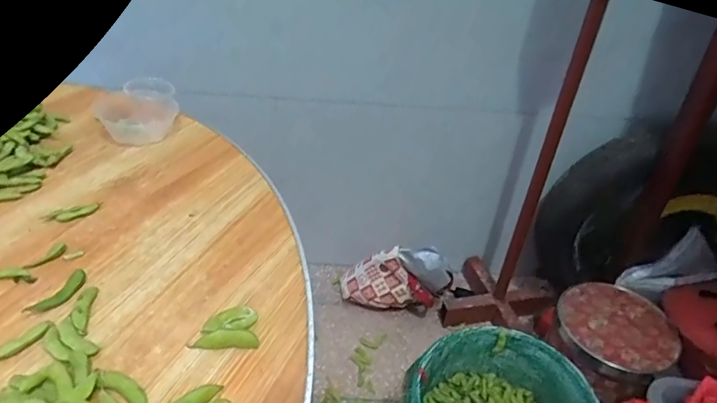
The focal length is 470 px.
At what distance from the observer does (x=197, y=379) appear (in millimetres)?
368

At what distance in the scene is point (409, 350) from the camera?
4.473ft

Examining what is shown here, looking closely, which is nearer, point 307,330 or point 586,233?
point 307,330

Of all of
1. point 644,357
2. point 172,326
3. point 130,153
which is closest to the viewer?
point 172,326

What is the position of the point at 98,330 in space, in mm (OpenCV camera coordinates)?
(-222, 110, 397)

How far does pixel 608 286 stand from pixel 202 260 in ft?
3.33

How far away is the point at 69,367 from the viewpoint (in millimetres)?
360

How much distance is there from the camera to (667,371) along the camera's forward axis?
3.119 ft

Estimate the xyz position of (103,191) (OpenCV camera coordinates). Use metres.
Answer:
(-0.305, -0.012, 0.558)

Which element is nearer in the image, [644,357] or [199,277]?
[199,277]

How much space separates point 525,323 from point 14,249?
1.28m

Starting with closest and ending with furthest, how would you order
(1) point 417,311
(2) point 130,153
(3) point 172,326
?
1. (3) point 172,326
2. (2) point 130,153
3. (1) point 417,311

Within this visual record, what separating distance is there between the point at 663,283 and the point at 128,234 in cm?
119.1

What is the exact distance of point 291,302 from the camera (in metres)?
0.44

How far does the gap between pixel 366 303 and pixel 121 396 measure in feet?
3.47

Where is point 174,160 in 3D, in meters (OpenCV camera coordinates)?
(-0.251, -0.055, 0.636)

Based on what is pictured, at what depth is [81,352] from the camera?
370 millimetres

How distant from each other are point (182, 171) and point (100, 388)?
329mm

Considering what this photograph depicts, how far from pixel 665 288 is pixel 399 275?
661 mm

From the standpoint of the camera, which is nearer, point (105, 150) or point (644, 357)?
point (105, 150)

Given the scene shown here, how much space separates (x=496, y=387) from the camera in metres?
0.95

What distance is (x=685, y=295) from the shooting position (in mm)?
1079

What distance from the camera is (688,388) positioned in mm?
882
